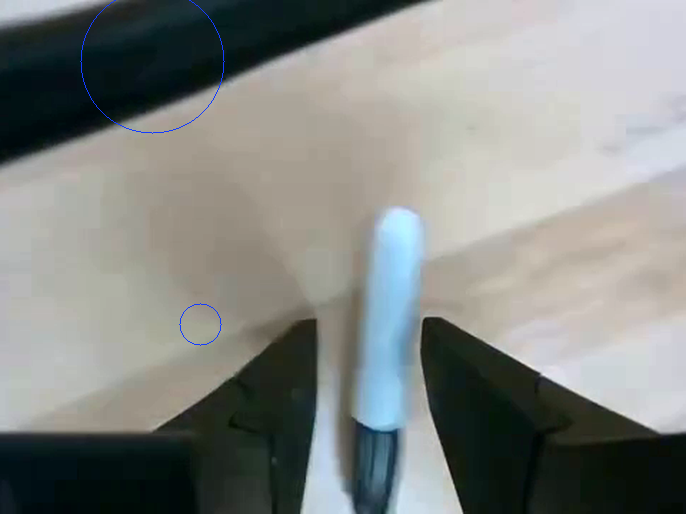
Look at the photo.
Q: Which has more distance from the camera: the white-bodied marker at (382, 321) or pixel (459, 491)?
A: The white-bodied marker at (382, 321) is further away.
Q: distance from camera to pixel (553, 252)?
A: It's roughly 11.9 cm from the lens.
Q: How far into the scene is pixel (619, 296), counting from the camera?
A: 13.1 cm, roughly.
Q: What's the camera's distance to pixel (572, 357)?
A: Pixel (572, 357) sits about 13.5 cm away.
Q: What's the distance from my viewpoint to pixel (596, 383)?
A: The depth is 14.2 cm.
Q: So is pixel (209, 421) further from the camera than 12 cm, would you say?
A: No
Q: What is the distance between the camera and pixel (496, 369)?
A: It's 7.8 cm away.
